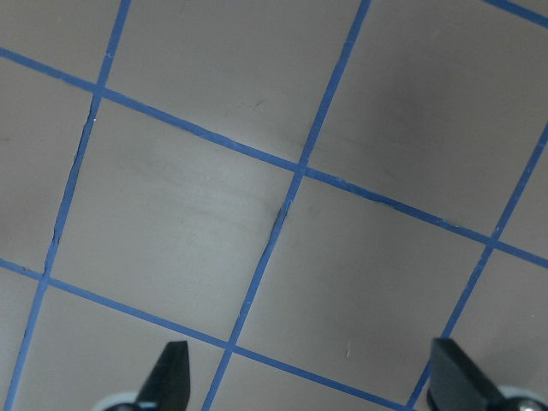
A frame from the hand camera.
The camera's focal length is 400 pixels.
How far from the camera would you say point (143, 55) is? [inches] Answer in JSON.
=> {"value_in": 17.2}
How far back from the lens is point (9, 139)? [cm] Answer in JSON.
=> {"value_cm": 45.6}
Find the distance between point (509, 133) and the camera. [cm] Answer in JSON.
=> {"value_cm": 44.3}
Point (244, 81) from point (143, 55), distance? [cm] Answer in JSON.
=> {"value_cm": 11.5}
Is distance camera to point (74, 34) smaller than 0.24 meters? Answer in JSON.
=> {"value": false}
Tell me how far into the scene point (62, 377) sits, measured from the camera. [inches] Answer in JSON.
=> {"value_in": 20.0}
